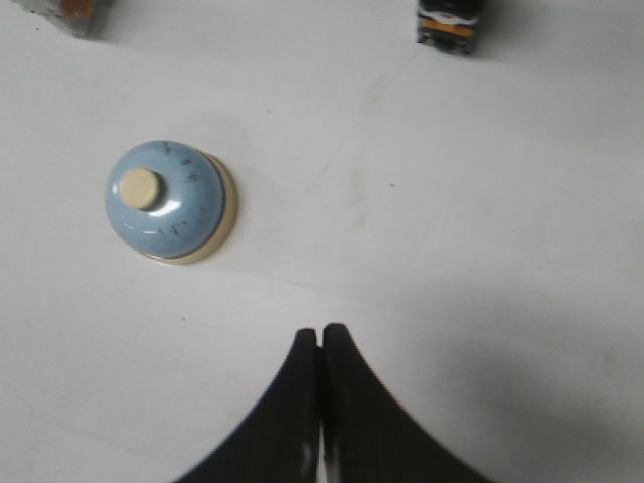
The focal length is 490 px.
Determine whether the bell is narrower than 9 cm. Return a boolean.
true
